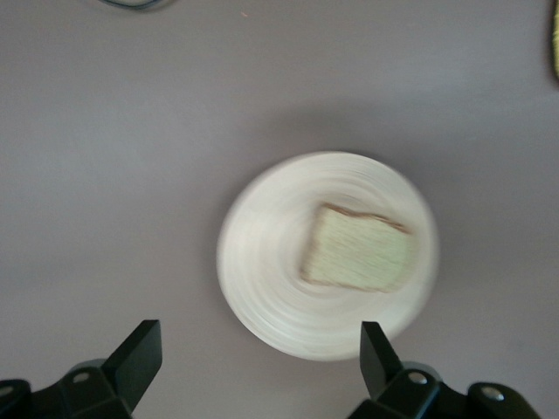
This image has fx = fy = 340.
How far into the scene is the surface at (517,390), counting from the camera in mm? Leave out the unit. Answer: 608
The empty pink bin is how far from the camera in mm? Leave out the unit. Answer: Not in view.
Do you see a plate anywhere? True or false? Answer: True.
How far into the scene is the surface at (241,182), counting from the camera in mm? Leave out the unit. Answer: 473
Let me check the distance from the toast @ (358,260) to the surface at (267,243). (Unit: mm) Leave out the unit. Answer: 129
